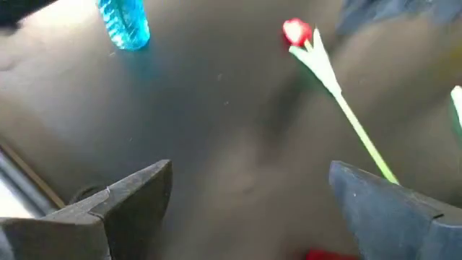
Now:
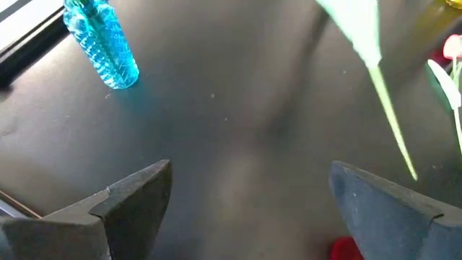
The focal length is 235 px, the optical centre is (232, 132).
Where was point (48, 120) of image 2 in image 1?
[46, 65]
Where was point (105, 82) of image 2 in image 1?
[111, 39]
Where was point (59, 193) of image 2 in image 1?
[42, 142]
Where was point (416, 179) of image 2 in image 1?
hidden
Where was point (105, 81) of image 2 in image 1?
[112, 38]
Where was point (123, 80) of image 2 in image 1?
[131, 41]
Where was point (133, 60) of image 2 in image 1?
[145, 21]
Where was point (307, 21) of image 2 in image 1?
[337, 20]
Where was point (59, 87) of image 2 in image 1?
[65, 34]
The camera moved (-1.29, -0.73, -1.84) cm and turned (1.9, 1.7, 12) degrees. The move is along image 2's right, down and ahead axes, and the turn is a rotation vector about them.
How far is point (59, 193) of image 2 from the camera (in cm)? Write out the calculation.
In image 1: (42, 142)
Lens distortion: small
With the camera's turn undone = (42, 142) rotated by (-1.9, -1.7, -12) degrees = (37, 191)
Shift in x = 37 - 59 = -22 px
Pixels from centre = 37 - 232 = -195 px
Depth = (focal length * move right - pixels from centre * move ahead) / shift = (235 * (-1.29) - (-195) * (-1.84)) / (-22) = (-303.15 - 358.8) / (-22) = -661.95 / (-22) = 30.1 cm
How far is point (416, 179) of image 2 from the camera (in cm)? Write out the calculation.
In image 1: hidden, so can't triangulate
Depth by eye ≈ 34.8 cm
